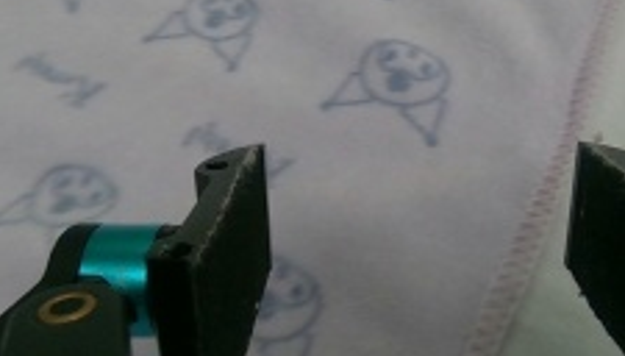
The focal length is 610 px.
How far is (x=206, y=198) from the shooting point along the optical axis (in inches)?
3.31

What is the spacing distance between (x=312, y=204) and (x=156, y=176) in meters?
0.037

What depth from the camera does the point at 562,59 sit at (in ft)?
0.455

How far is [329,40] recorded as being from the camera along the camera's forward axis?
15.2 cm

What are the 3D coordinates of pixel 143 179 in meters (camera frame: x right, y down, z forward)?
(-0.038, 0.000, 0.141)

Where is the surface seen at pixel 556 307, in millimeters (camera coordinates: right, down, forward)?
(47, 25, 113)

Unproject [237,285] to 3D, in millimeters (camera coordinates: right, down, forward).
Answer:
(-10, 14, 82)

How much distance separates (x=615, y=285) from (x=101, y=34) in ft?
0.459

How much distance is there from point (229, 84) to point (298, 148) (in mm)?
27

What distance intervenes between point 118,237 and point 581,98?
0.104 metres

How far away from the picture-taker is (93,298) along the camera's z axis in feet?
0.224

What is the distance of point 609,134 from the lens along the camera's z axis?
0.128 meters

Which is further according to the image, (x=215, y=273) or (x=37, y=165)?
(x=37, y=165)

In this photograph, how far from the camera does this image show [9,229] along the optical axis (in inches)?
5.52

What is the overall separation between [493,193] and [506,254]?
0.014 metres

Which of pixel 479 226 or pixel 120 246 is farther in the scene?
pixel 479 226

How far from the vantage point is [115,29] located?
0.542 ft

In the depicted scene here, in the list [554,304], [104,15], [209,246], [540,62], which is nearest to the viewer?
[209,246]

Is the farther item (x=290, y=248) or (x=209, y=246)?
(x=290, y=248)

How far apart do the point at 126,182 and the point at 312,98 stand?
1.85 inches

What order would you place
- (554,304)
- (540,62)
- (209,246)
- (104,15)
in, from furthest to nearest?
(104,15)
(540,62)
(554,304)
(209,246)

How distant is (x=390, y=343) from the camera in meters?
0.115

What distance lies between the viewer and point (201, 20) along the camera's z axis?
16.2 cm
